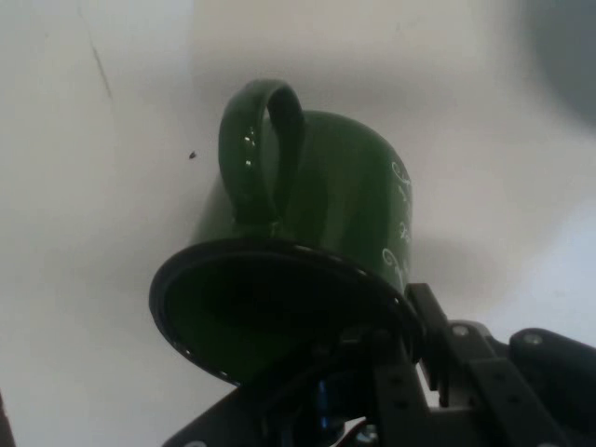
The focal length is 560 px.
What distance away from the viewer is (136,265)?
0.328 m

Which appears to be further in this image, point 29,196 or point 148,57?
point 29,196

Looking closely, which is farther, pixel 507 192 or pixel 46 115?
pixel 46 115

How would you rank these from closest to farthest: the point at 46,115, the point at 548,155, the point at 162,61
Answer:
the point at 548,155 < the point at 162,61 < the point at 46,115

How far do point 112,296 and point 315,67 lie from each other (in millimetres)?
187

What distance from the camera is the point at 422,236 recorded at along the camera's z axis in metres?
0.275

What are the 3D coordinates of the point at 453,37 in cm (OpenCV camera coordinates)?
(6.4, -7.7, 23.6)

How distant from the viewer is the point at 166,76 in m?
0.276

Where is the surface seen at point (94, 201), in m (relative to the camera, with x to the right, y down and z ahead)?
(-0.114, -0.012, 0.317)

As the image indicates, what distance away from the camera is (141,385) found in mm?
366

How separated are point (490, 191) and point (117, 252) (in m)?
0.206

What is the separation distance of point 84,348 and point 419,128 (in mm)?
254

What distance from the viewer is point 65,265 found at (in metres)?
0.341

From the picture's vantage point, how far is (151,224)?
1.029 feet

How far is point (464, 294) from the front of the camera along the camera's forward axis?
0.282 meters

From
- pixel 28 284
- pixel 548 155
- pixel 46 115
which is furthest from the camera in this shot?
pixel 28 284

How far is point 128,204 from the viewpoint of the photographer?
0.312m

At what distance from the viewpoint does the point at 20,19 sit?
28.3cm

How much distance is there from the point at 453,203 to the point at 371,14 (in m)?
0.093

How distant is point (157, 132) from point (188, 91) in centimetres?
2.9

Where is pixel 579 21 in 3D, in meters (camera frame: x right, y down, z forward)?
(0.110, -0.079, 0.222)

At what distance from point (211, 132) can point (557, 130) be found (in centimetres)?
15.8

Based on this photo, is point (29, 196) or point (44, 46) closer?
point (44, 46)
